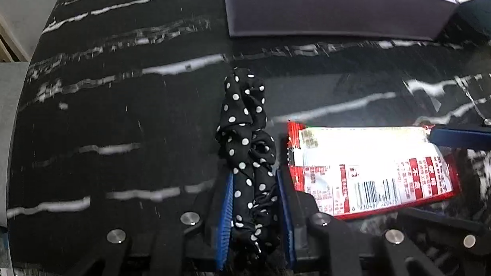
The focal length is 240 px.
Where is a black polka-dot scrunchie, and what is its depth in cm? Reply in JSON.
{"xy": [248, 149], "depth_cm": 11.3}
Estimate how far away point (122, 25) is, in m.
0.186
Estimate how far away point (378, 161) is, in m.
0.132
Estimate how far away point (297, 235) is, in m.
0.071
